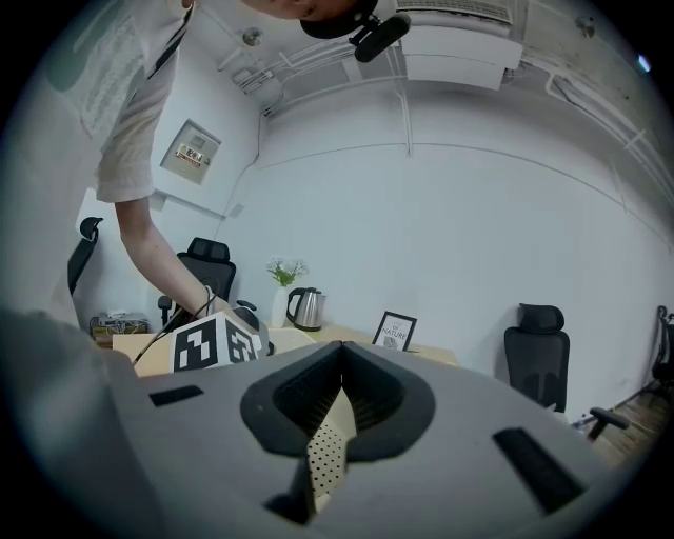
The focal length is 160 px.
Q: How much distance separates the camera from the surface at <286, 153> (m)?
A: About 1.473 m
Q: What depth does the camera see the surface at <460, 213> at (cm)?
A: About 83.1 cm
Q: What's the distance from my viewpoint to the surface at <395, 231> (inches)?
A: About 38.5 in
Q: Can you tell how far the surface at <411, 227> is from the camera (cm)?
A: About 94.4 cm
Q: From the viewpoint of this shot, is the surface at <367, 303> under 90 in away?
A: Yes
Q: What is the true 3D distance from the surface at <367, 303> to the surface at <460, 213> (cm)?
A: About 83.5 cm
